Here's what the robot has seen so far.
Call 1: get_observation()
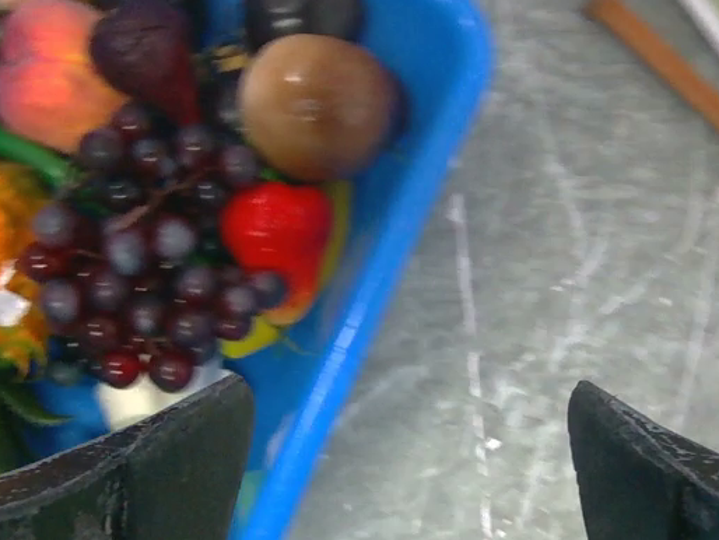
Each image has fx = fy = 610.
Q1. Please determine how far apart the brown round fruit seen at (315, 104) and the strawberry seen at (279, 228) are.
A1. 6 cm

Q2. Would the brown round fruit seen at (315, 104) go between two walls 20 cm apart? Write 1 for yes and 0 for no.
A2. 1

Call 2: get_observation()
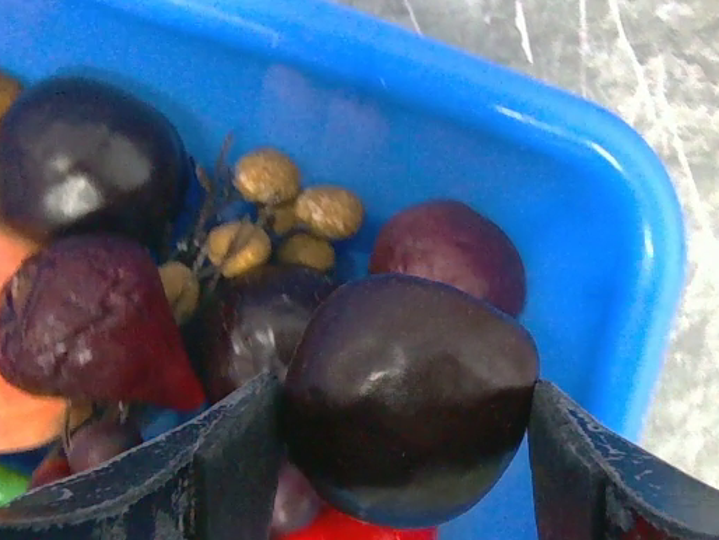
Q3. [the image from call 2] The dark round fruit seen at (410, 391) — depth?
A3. 12 cm

